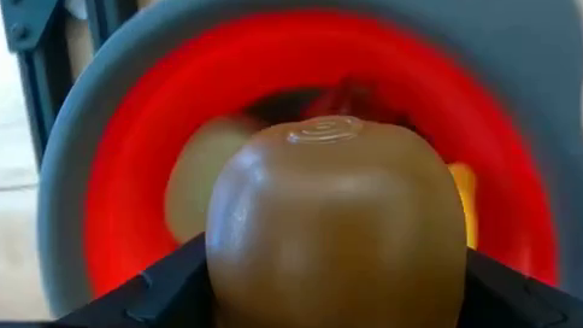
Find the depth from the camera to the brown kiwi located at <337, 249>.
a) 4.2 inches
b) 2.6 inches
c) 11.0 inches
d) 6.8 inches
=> b
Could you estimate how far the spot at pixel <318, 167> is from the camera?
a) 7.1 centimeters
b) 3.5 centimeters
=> a
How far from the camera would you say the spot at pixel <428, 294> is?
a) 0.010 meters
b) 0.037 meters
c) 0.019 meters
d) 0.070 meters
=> d
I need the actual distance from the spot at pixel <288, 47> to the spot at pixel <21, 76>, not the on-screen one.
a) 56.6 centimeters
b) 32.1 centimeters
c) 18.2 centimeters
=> c
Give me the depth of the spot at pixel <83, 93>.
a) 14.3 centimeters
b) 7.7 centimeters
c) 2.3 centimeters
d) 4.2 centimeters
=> a
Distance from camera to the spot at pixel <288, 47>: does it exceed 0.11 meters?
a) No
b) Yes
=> b
